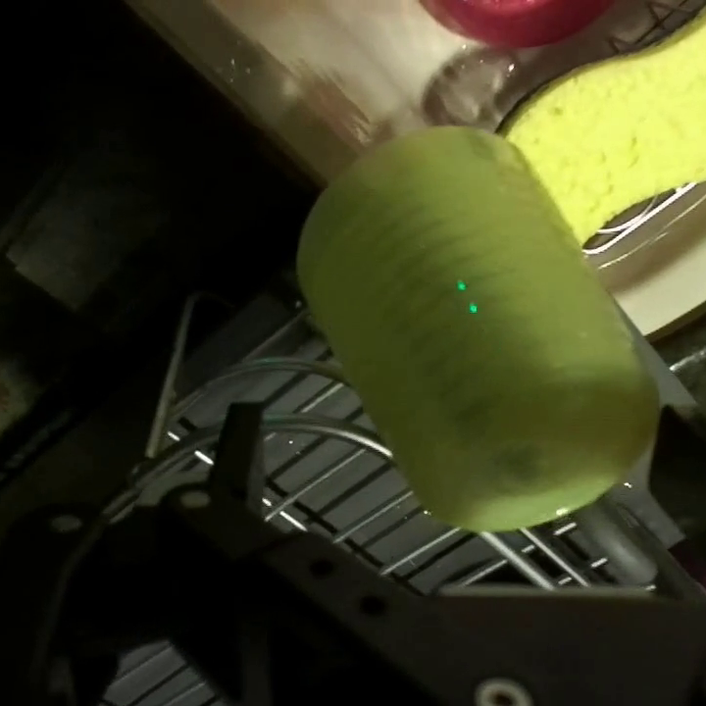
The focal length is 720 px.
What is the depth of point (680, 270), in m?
0.340
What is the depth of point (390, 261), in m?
0.168
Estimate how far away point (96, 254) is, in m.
0.284
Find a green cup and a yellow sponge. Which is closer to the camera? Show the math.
Green cup: pixel (480, 334), depth ≈ 15.3 cm
Yellow sponge: pixel (656, 118), depth ≈ 31.2 cm
Comparison: 15.3 < 31.2
Closer: green cup
